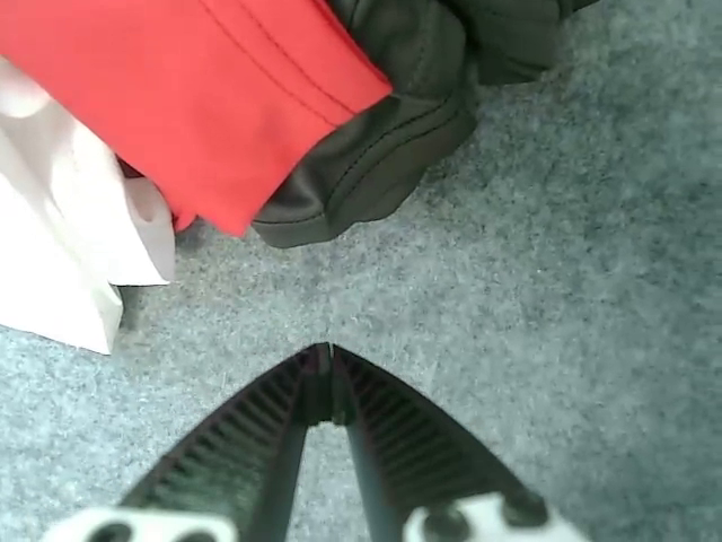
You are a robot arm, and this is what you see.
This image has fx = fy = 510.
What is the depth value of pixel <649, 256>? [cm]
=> 16.7
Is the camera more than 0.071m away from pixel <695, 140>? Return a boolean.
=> true
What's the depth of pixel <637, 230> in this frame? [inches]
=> 6.5
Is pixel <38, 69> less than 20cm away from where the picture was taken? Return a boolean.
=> true
